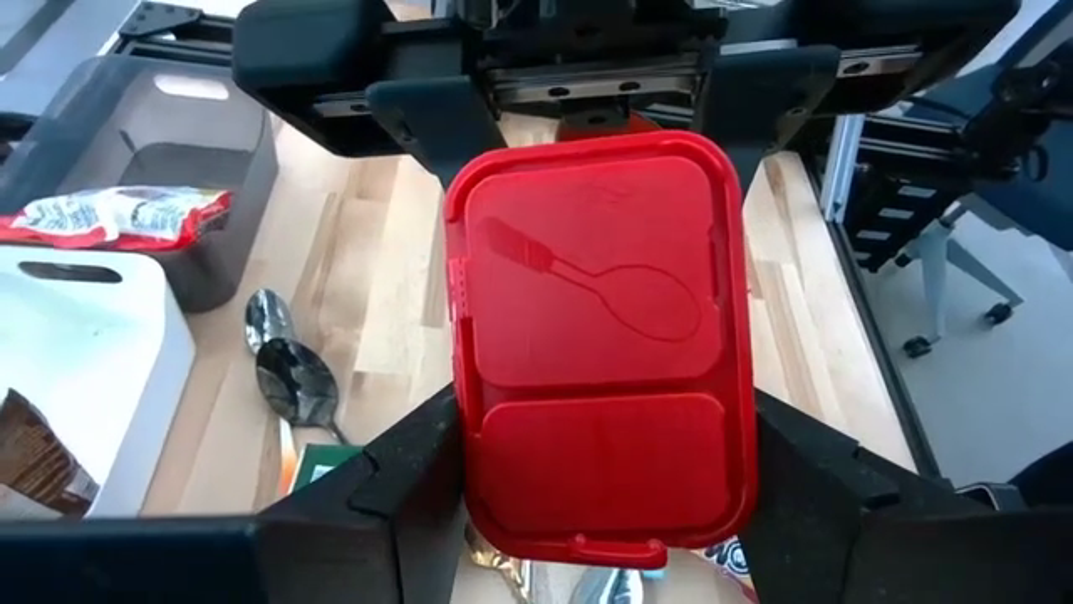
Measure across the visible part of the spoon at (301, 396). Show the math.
True size ~ 4.3 cm
Edges: (276, 412), (333, 377)
Apparent size = sqrt((333 - 276)**2 + (412 - 377)**2) = 67 px
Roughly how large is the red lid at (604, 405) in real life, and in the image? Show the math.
True size ~ 6.5 cm
Edges: (588, 141), (614, 564)
Apparent size = sqrt((614 - 588)**2 + (564 - 141)**2) = 424 px
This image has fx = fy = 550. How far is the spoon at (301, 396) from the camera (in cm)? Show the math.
Depth = focal length * true size / apparent size = 550 * 4.3 / 67 = 35.3 cm
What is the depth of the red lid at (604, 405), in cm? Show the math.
Depth = focal length * true size / apparent size = 550 * 6.5 / 424 = 8.4 cm
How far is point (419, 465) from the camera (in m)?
0.071
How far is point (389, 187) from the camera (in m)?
0.514
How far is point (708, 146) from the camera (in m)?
0.082
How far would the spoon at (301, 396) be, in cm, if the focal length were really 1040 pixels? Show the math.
Depth = focal length * true size / apparent size = 1040 * 4.3 / 67 = 66.7 cm
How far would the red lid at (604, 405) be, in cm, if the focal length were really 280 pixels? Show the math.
Depth = focal length * true size / apparent size = 280 * 6.5 / 424 = 4.3 cm
